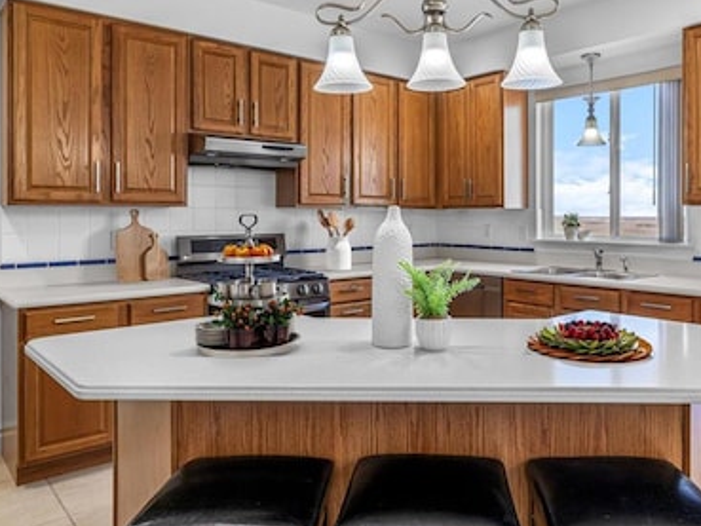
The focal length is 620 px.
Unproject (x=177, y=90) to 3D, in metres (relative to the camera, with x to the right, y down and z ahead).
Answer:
(-1.03, -1.05, 3.78)

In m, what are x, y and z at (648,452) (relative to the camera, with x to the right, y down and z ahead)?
(0.85, 0.54, 1.71)

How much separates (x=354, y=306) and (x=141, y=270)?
136 cm

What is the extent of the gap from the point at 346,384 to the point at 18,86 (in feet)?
8.93

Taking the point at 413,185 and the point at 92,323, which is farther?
the point at 413,185

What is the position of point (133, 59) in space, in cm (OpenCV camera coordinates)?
(-124, -118, 363)

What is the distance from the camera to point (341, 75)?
2050 mm

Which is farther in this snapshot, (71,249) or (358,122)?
(358,122)

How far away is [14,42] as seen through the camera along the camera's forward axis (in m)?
3.27

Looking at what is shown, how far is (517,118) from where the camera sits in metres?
4.67

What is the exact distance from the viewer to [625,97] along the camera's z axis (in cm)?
420

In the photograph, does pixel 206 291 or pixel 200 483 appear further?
pixel 206 291

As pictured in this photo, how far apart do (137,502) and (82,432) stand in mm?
1508

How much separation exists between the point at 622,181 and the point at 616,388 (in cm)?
327

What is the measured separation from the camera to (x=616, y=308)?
11.5 ft

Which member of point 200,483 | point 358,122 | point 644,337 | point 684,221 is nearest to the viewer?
point 200,483

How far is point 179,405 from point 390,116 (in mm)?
3427

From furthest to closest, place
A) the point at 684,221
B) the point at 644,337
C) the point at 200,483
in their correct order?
the point at 684,221 > the point at 644,337 > the point at 200,483

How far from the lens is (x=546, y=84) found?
2004 mm

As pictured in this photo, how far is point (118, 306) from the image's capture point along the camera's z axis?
338 cm

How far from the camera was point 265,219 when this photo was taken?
455 centimetres

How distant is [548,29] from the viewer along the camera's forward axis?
13.8 feet

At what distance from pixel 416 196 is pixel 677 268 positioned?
2035 mm
